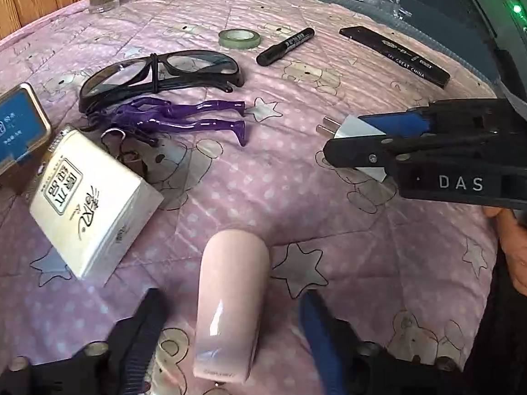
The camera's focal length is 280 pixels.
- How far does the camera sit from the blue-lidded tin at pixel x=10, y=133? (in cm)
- roughly 11.6 cm
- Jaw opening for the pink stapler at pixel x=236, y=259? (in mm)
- roughly 23 mm
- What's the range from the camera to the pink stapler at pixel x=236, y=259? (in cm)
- roughly 9.7 cm
